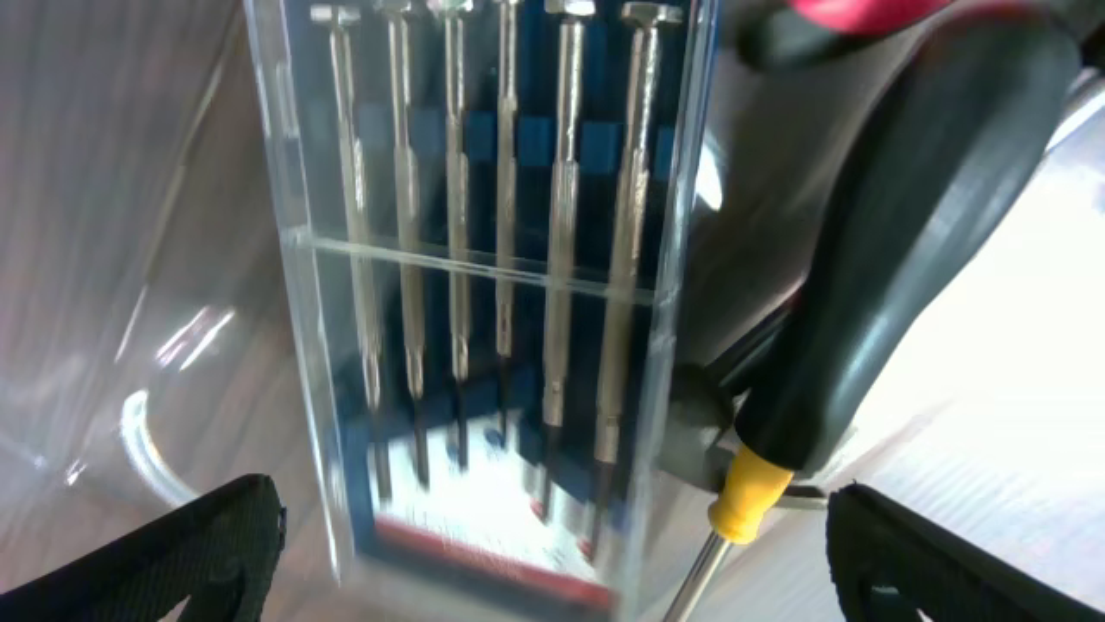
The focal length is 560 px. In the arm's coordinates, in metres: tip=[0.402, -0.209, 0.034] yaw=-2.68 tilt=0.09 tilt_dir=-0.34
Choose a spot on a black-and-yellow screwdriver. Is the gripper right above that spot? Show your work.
Black-and-yellow screwdriver: at (960, 123)
Where the gripper would land: (562, 391)
Error right in the picture ≈ 0.059 m
Error up in the picture ≈ 0.062 m
Picture right, in the arm's axes = (cos(yaw), sin(yaw)) = (cos(-2.68), sin(-2.68)) = (-0.895, -0.445)
Picture up, in the arm's axes = (-sin(yaw), cos(yaw)) = (0.445, -0.895)
Move = error right × picture right + error up × picture up = 0.059 × (-0.895, -0.445) + 0.062 × (0.445, -0.895) = (-0.025, -0.082) m
Target = tip + move = (0.402, -0.209) + (-0.025, -0.082) = (0.377, -0.291) m
Distance to move = √((-0.025)² + (-0.082)²) = 0.086 m
Lined up (within 0.02 m)? 0.086 ≥ 0.02, so no
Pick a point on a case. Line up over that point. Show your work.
Case: at (339, 118)
Where the gripper would land: (562, 391)
Error right in the picture ≈ -0.043 m
Error up in the picture ≈ 0.060 m
Picture right, in the arm's axes = (cos(yaw), sin(yaw)) = (cos(-2.68), sin(-2.68)) = (-0.895, -0.445)
Picture up, in the arm's axes = (-sin(yaw), cos(yaw)) = (0.445, -0.895)
Move = error right × picture right + error up × picture up = -0.043 × (-0.895, -0.445) + 0.060 × (0.445, -0.895) = (0.065, -0.035) m
Target = tip + move = (0.402, -0.209) + (0.065, -0.035) = (0.467, -0.244) m
Distance to move = √(0.065² + (-0.035)²) = 0.074 m
Lined up before moving (within 0.02 m)? 0.074 ≥ 0.02, so no
